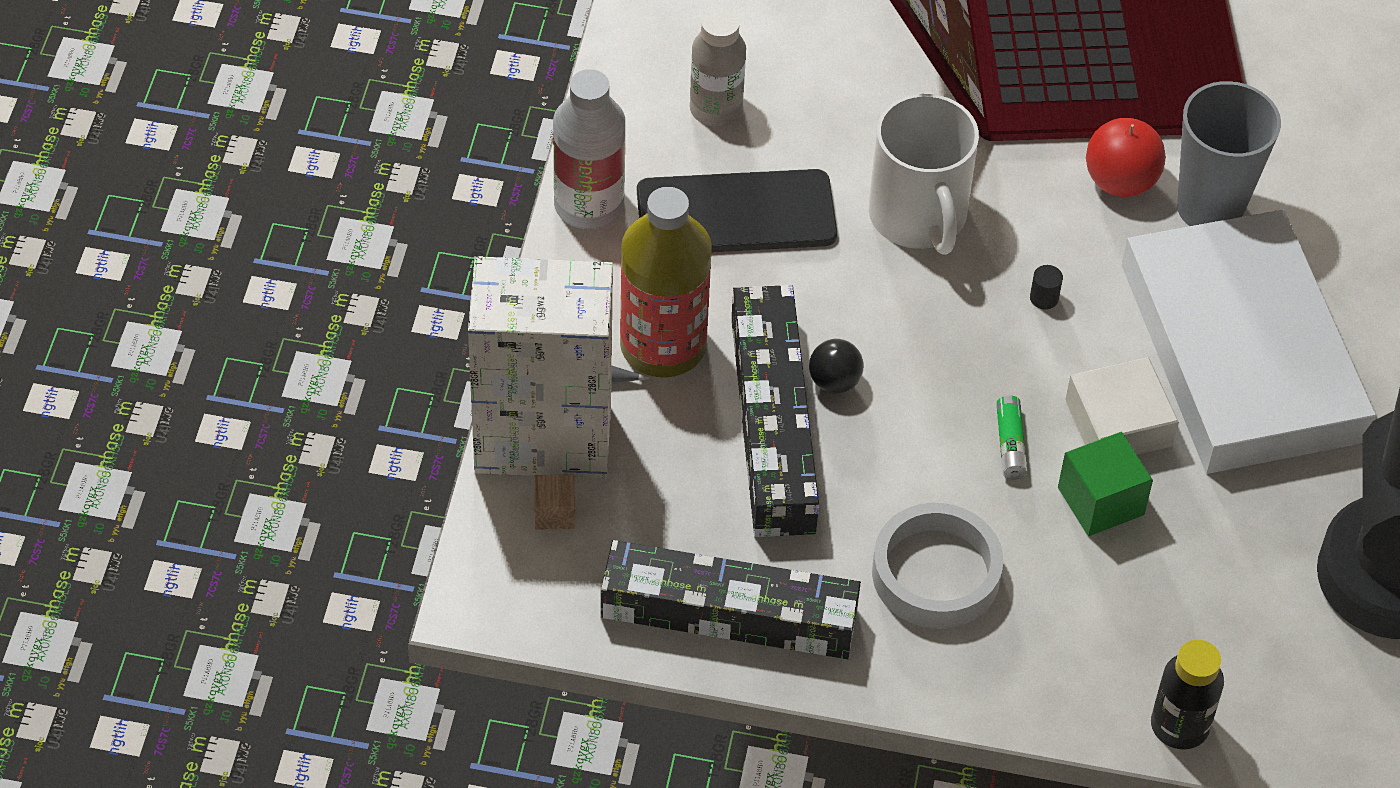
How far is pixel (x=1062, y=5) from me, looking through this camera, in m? 2.78
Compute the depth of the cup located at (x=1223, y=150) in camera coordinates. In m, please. 2.66
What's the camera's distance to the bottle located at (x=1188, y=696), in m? 2.34
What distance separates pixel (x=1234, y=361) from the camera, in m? 2.54
